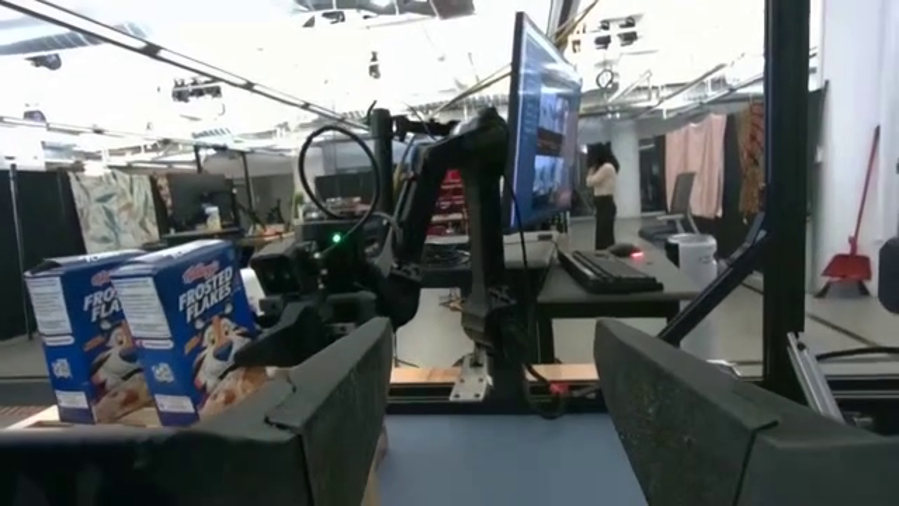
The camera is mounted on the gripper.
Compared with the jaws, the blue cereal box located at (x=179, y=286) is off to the left.
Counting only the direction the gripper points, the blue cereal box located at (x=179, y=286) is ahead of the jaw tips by 19cm.
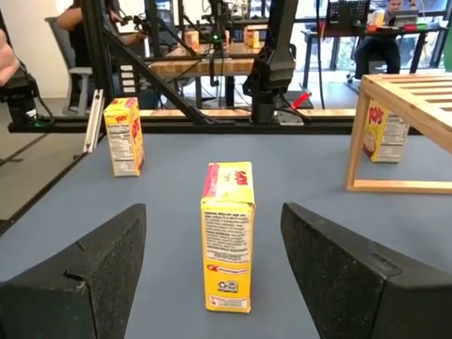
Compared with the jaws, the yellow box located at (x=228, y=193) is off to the right.
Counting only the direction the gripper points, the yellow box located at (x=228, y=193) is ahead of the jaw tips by 13cm.
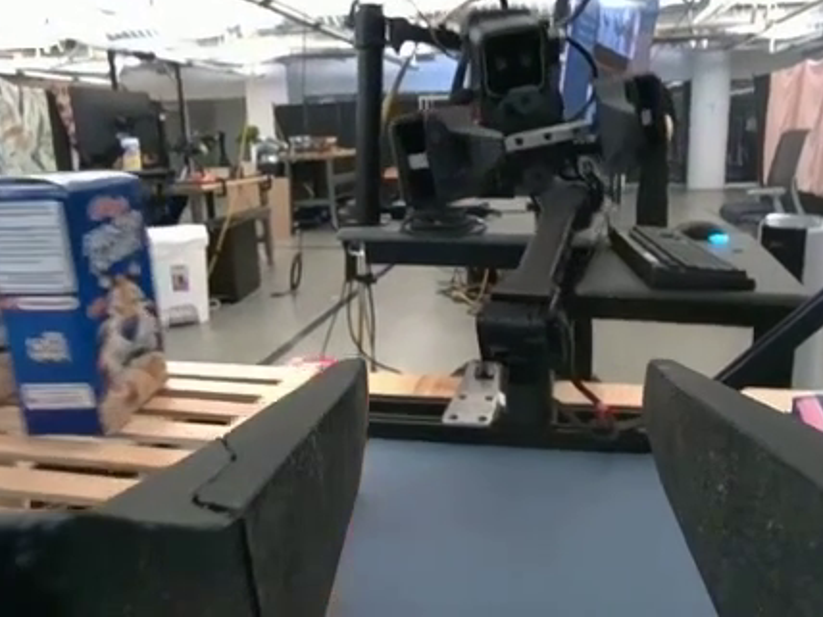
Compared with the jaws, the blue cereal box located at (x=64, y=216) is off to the left.
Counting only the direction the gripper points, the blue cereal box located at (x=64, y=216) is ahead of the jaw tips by 18cm.
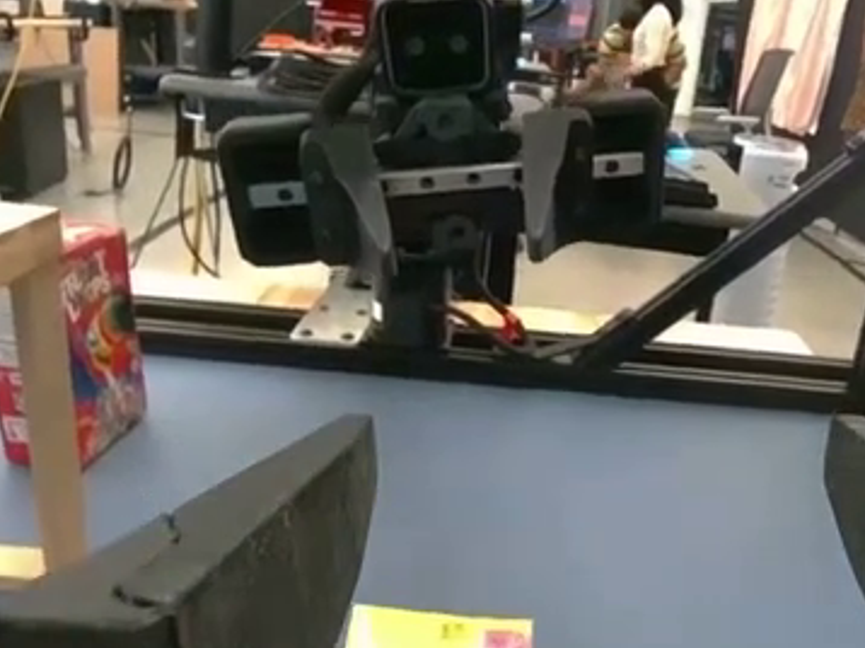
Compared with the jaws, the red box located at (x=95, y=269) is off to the left.
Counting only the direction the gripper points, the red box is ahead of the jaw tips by 31cm.
